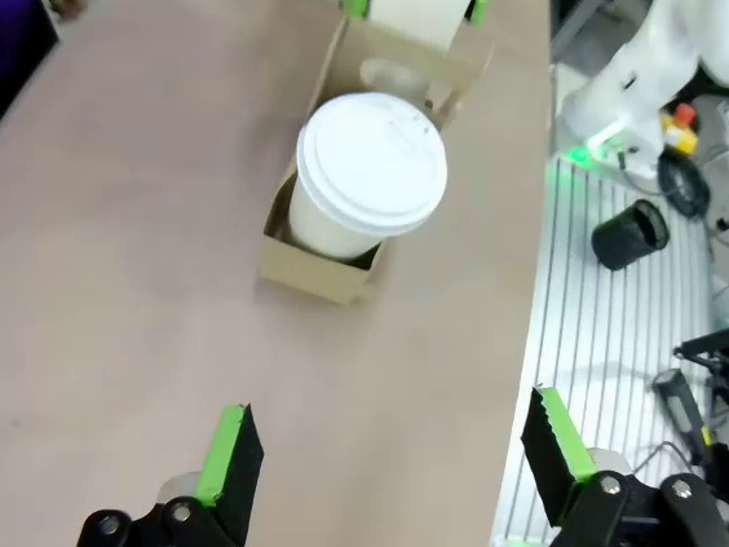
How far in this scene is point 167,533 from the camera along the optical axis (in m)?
0.089

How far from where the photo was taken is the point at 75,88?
432 mm

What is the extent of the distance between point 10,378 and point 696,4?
919 millimetres

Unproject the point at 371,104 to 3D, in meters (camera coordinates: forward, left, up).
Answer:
(0.272, -0.004, 0.103)

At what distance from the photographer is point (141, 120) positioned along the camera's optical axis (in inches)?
17.18

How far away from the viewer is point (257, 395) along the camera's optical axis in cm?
37.7

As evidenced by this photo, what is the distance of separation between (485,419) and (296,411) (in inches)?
6.83

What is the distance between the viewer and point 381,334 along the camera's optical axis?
418mm

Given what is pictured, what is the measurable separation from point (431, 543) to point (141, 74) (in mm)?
563

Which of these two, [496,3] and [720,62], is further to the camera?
[496,3]

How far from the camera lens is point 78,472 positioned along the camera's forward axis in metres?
0.320

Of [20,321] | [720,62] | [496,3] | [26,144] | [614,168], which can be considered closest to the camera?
[20,321]

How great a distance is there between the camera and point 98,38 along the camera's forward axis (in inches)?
18.12

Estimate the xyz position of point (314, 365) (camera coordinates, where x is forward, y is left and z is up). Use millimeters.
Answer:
(396, 43, -79)

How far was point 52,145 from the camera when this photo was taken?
0.406 metres

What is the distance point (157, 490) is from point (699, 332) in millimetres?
843

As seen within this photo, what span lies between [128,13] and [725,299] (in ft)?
3.611

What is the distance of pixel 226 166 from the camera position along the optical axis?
0.439 m

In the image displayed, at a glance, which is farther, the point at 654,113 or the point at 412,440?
the point at 654,113

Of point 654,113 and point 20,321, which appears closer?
point 20,321

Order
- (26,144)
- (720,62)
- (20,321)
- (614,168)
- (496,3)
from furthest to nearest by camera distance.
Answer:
(614,168)
(496,3)
(720,62)
(26,144)
(20,321)

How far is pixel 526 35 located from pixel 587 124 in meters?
0.208

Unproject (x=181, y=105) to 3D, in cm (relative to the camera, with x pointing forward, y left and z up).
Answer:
(45.1, 19.3, 17.9)
